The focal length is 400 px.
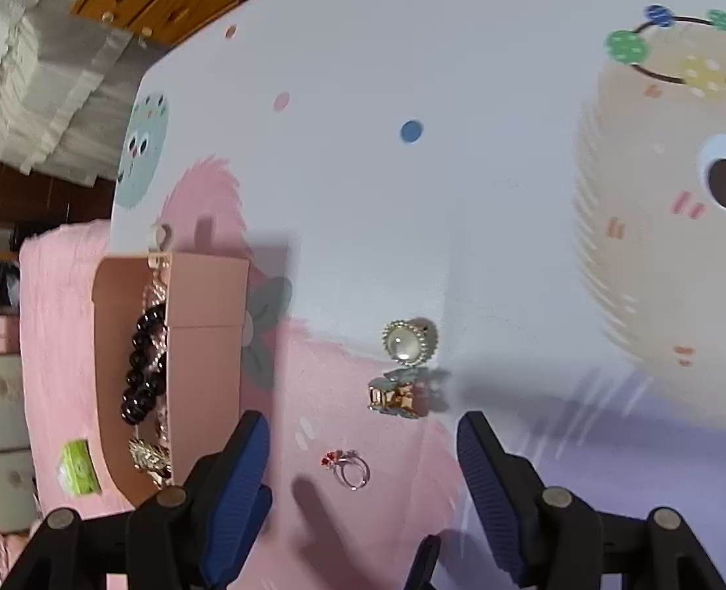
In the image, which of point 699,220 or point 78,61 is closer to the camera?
point 699,220

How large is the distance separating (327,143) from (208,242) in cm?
10.3

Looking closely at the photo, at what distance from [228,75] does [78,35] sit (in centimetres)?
104.0

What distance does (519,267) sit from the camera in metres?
0.134

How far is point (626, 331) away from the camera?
4.41 inches

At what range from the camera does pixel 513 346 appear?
0.135 m

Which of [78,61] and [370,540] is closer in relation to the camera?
[370,540]

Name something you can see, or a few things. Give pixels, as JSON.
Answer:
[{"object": "ring", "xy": [352, 469]}]

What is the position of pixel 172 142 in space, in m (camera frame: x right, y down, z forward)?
(-0.152, -0.123, 0.279)

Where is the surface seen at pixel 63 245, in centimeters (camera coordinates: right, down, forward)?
(-81.9, -14.6, 86.9)

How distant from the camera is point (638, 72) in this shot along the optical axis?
10.6cm

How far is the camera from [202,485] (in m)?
0.080

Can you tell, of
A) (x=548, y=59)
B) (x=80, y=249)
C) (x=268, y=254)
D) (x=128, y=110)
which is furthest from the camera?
(x=128, y=110)

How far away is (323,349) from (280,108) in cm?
13.7

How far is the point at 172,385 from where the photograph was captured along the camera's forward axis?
0.179m

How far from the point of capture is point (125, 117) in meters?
1.164

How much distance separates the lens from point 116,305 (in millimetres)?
262

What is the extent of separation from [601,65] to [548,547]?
0.158m
